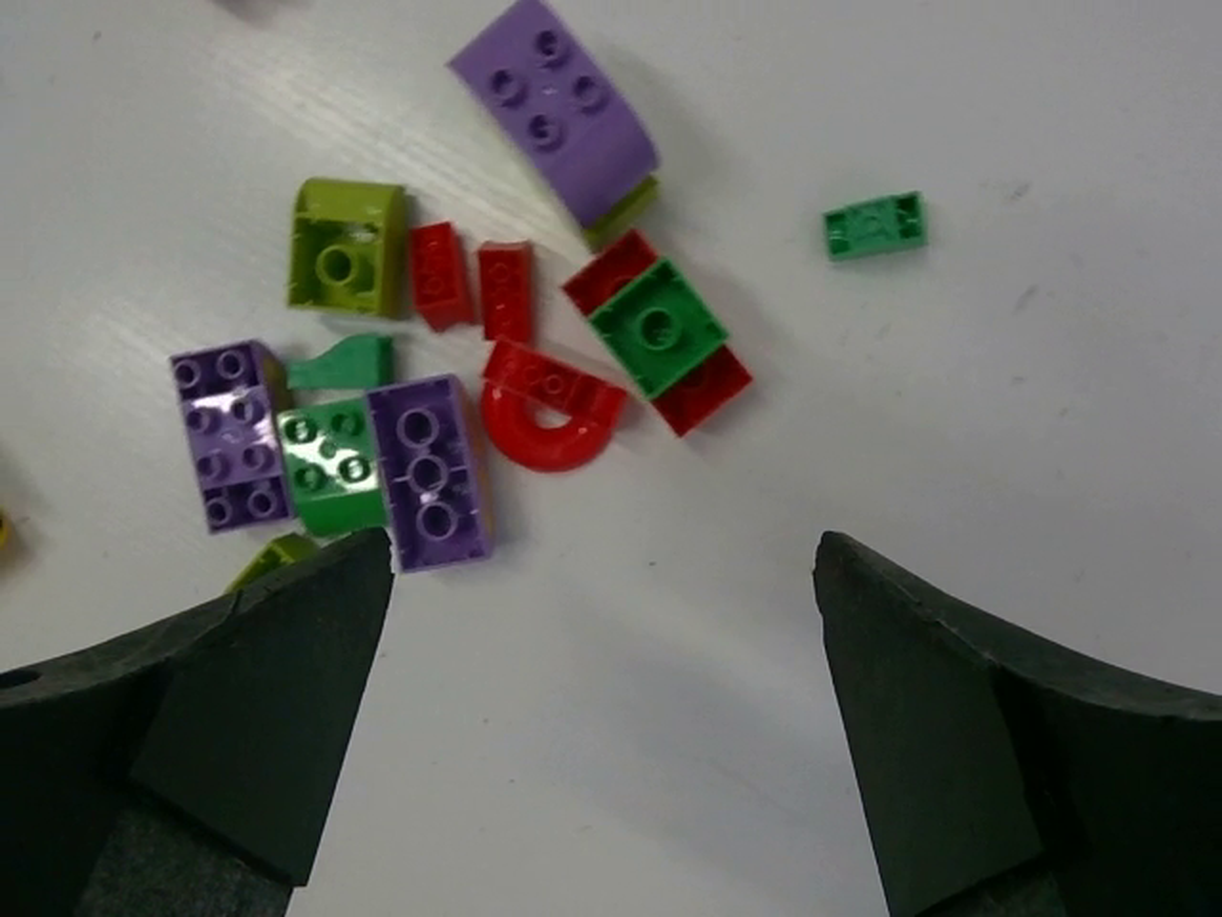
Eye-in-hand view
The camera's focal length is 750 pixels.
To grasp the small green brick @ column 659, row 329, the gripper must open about 3 centimeters.
